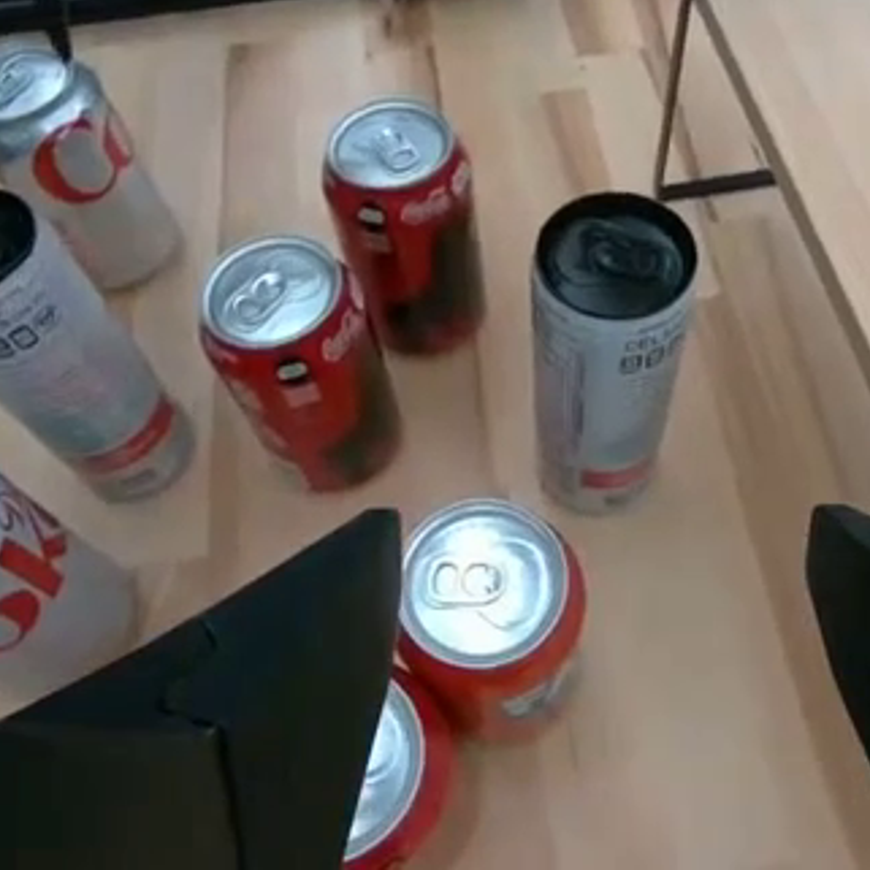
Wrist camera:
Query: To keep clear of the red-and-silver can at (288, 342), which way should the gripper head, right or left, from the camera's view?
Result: right
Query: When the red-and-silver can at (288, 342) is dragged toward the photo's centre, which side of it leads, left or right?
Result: right
